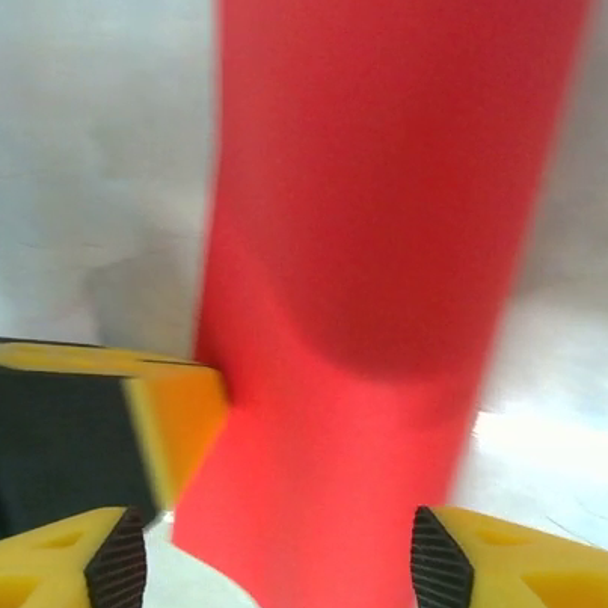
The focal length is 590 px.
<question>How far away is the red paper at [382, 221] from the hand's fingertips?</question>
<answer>76 mm</answer>
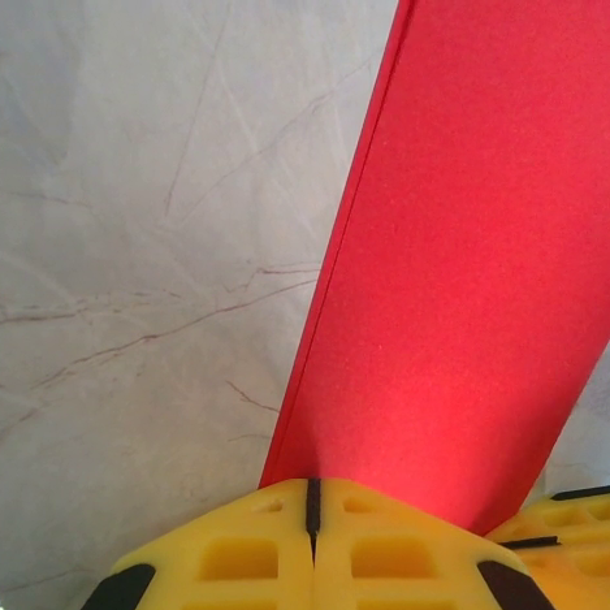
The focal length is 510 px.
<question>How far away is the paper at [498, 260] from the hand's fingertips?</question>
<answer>59 mm</answer>
